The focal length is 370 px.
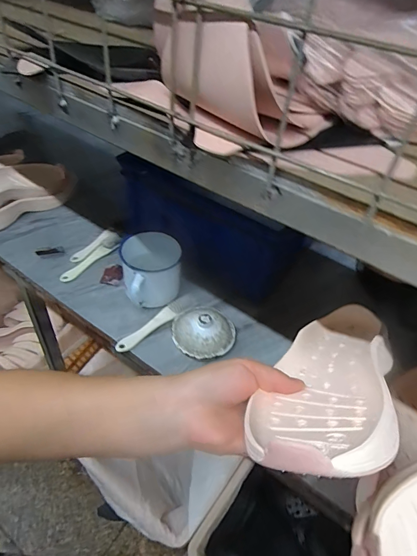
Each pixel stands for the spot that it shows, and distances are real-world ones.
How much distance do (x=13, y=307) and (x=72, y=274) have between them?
36.71 inches

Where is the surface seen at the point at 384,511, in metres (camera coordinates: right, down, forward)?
(0.133, 0.178, 0.278)

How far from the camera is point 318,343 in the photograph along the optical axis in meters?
0.389

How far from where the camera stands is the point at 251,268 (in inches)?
29.49

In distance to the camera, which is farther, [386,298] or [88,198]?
[88,198]

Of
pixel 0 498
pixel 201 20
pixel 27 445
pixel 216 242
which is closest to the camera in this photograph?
pixel 201 20

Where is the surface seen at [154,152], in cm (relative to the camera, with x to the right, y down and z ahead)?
(-4.4, -10.3, 30.0)

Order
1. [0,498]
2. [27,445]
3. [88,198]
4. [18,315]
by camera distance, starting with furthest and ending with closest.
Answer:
[18,315], [0,498], [88,198], [27,445]

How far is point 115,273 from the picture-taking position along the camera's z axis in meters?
0.702

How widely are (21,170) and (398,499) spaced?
0.936m

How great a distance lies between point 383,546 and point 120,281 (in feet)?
1.793

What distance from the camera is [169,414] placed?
275 mm

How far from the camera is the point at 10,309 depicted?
4.790 feet

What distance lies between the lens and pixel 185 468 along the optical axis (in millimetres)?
1058

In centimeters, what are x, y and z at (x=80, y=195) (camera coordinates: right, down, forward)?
(-30.0, -19.4, 85.9)

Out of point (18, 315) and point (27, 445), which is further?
point (18, 315)

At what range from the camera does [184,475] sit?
1044 mm

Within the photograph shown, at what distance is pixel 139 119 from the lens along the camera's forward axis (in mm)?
297

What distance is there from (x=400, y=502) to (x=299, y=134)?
29.0 centimetres

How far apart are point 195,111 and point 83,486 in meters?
1.426

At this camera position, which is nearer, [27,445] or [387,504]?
[387,504]

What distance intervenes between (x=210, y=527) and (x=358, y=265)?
66.2 cm

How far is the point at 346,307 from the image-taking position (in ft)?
1.437
